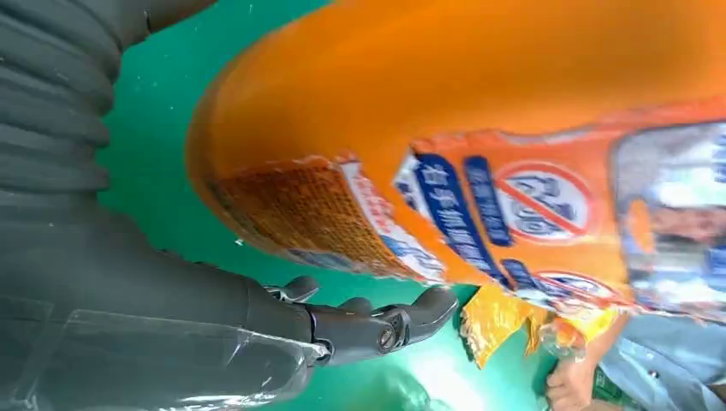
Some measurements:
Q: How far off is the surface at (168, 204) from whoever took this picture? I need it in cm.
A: 19 cm
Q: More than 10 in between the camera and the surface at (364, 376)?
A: yes
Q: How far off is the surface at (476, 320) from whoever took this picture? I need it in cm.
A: 42 cm
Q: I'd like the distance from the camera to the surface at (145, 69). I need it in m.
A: 0.17 m
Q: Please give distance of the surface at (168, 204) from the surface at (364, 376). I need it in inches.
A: 9 in
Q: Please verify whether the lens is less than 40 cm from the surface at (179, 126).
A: yes
